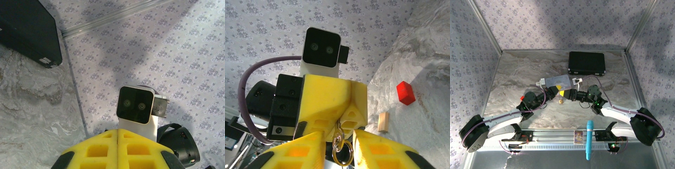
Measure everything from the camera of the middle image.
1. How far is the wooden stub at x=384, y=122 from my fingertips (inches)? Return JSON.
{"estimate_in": 13.8}
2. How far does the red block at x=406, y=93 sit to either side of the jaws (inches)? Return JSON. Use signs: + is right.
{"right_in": 6.9}
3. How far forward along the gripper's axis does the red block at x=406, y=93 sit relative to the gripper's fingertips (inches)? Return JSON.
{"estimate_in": 9.5}
